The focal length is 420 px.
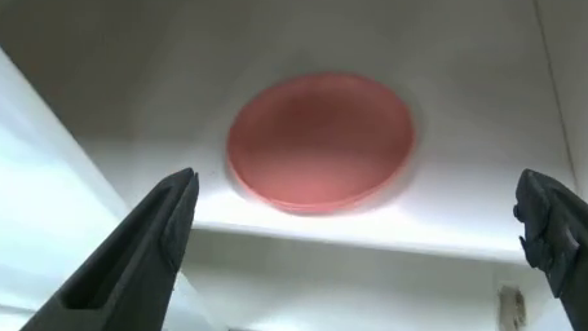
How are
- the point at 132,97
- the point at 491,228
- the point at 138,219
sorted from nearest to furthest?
the point at 138,219 < the point at 491,228 < the point at 132,97

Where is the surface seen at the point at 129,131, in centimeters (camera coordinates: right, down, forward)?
(-15.7, -3.2, 42.9)

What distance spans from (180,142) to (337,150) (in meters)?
0.152

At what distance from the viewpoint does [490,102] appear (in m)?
0.374

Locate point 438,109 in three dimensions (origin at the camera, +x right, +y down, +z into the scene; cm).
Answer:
(13.2, -5.0, 37.9)

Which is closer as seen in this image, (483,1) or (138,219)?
(138,219)

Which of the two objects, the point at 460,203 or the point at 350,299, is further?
the point at 350,299

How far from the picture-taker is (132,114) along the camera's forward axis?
444 mm

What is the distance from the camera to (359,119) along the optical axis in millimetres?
369

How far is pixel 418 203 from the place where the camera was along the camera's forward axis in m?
0.324

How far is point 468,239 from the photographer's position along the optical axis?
0.982 ft

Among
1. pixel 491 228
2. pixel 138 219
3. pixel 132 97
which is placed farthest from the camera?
pixel 132 97

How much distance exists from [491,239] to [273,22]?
346 mm

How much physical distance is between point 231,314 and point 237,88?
1.063 ft

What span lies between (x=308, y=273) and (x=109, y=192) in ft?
1.105

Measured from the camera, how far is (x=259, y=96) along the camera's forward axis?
0.405m

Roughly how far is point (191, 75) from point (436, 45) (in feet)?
0.843

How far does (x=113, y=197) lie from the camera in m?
0.349

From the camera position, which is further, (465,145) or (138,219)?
(465,145)

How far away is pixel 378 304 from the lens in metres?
0.556

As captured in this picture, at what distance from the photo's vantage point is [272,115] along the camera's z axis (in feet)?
1.272

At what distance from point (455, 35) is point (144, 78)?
0.334 metres

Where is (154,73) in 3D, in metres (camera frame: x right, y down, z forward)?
(-0.148, -0.098, 0.480)
